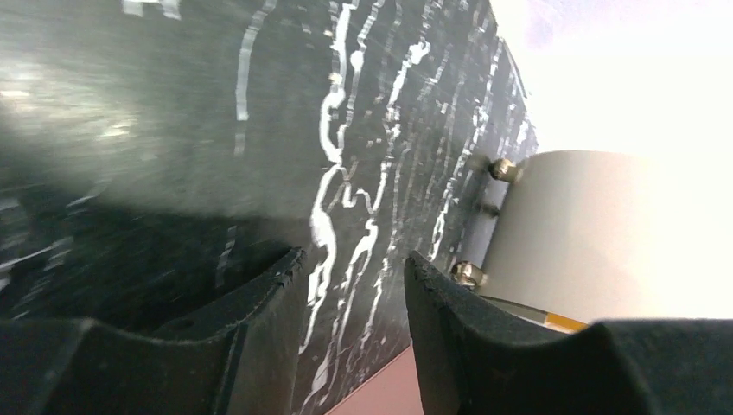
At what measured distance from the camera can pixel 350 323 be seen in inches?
8.29

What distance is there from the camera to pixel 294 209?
0.14 meters

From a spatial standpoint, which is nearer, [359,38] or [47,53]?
[47,53]

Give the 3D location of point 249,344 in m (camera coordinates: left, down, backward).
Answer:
(0.021, 0.025, -0.070)

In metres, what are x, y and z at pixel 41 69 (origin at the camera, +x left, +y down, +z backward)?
(0.058, -0.026, -0.067)

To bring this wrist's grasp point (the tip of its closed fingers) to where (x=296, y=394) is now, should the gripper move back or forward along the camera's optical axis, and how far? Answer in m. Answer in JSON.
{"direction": "forward", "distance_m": 0.029}

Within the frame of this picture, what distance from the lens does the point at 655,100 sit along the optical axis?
48.2cm

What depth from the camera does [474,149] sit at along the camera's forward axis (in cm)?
34.4

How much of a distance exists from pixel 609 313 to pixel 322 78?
304 millimetres

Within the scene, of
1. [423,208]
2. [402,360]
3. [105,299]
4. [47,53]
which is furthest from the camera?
[402,360]

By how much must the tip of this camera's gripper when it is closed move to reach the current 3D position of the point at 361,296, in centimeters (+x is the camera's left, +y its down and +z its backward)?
(-0.3, 3.1, -6.4)

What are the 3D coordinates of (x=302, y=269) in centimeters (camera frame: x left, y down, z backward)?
(2.0, 2.0, -13.2)

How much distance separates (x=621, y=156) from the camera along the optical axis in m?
0.34

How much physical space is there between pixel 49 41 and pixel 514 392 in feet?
0.32

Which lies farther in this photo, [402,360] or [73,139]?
[402,360]

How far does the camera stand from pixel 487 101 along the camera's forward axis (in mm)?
336

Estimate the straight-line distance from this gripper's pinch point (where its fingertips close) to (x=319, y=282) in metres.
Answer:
0.03

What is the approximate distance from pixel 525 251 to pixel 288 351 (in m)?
0.31

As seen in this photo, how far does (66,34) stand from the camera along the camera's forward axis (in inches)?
2.72

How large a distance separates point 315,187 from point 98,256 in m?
0.08

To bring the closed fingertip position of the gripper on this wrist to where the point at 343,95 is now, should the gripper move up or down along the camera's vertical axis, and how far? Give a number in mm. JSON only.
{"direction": "up", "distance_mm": 64}

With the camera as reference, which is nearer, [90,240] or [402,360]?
[90,240]

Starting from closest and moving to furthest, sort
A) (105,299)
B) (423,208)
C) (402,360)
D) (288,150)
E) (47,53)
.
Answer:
(47,53) < (105,299) < (288,150) < (423,208) < (402,360)

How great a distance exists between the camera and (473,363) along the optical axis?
5.7 cm

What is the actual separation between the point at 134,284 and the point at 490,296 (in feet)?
1.12

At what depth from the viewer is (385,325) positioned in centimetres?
25.9

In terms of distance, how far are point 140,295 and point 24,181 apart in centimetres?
3.8
